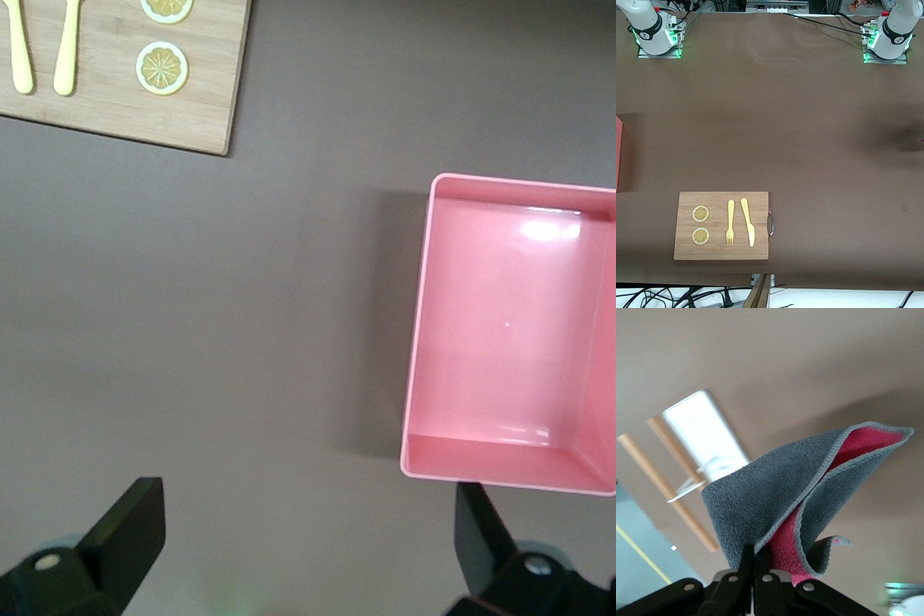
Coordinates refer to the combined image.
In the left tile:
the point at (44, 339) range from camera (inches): 26
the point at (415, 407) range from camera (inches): 24
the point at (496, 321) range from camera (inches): 23
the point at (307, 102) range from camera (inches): 23
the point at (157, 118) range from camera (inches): 24
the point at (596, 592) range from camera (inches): 4
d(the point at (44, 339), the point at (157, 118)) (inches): 12
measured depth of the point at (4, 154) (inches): 25
